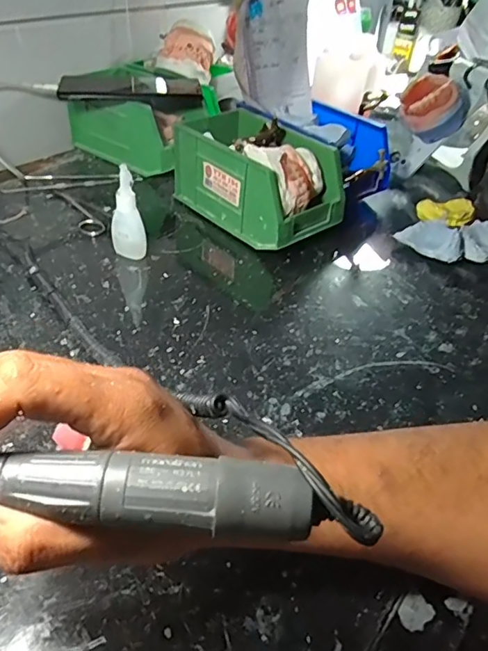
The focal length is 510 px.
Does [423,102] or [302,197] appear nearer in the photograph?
[302,197]

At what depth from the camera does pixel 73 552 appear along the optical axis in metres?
0.182

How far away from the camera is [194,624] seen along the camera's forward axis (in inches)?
9.87

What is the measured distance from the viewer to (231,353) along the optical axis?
0.400 metres

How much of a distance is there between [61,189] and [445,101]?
1.482ft

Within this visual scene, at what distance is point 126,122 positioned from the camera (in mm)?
608

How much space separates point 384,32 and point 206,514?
1215 mm

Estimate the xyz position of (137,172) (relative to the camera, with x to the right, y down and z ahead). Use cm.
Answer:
(-13.1, -18.9, 63.3)

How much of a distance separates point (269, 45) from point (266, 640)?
586 mm

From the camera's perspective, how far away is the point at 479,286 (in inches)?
19.55

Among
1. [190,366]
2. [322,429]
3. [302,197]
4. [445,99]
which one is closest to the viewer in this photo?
[322,429]

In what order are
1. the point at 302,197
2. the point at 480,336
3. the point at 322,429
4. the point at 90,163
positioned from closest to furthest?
the point at 322,429
the point at 480,336
the point at 302,197
the point at 90,163

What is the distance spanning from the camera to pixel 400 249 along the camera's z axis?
0.543m

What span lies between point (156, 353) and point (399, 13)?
1065mm

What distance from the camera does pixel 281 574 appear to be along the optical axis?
27.3cm

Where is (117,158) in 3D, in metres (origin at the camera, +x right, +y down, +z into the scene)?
(-0.160, -0.211, 0.647)

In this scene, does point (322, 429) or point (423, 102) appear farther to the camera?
point (423, 102)

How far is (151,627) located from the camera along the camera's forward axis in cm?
24.8

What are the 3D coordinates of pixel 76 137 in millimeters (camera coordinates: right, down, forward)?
(-220, -247, 675)

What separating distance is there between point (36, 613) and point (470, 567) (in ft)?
0.692

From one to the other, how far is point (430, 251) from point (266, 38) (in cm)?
30.6

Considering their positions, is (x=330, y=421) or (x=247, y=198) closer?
(x=330, y=421)

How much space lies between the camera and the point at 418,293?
0.481 meters
